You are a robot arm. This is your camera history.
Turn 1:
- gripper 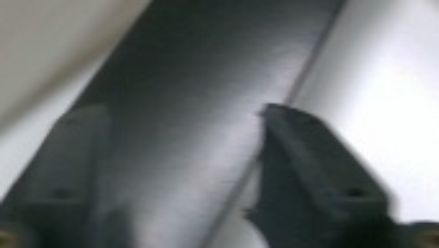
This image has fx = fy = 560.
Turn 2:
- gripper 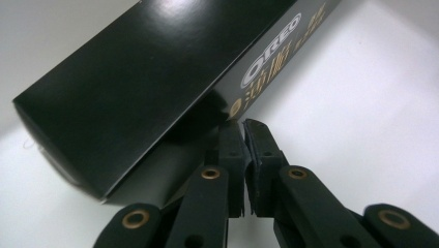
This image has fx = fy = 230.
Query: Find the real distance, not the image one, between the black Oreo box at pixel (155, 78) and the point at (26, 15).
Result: 15.5 cm
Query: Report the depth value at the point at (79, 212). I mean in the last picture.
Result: 11.2 cm
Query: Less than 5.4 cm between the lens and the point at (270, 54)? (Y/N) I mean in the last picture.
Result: N
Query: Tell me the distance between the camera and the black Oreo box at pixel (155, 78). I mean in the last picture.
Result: 7.5 cm
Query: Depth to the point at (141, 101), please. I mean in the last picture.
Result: 7.5 cm
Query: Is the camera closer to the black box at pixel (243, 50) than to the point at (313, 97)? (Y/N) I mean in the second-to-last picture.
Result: Y
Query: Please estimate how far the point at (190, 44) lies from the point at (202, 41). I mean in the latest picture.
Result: 0.4 cm
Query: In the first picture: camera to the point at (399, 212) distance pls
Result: 19.4 cm
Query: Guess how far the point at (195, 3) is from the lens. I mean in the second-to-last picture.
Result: 16.6 cm
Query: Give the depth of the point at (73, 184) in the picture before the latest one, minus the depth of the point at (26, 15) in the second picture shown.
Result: -8.1 cm
